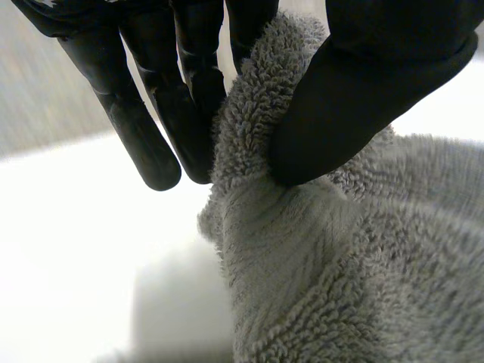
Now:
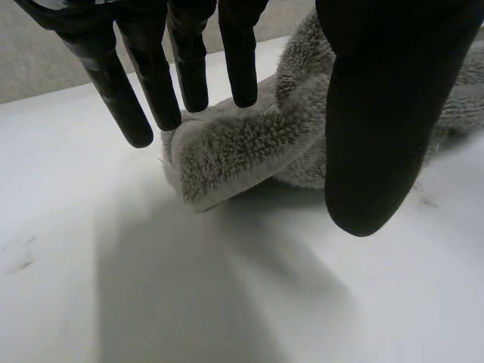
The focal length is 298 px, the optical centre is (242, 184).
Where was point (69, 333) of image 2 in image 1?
out of view
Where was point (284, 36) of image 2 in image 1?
hidden
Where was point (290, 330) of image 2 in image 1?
out of view
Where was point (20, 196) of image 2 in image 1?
out of view
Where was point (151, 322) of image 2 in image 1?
out of view
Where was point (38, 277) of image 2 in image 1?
out of view
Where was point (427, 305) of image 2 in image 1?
out of view
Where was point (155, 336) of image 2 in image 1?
out of view
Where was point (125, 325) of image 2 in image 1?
out of view
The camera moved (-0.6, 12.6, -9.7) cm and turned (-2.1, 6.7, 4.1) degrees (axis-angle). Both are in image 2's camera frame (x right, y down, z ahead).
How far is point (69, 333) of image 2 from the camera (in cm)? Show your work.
Match in image 1: out of view, so can't triangulate
Depth by eye ≈ 13.1 cm
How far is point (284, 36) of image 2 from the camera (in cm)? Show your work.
Match in image 1: hidden, so can't triangulate
Depth by eye ≈ 79.5 cm
